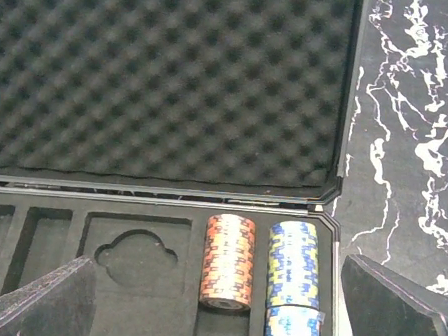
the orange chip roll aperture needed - 0.038 m.
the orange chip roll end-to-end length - 0.073 m.
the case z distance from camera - 0.355 m.
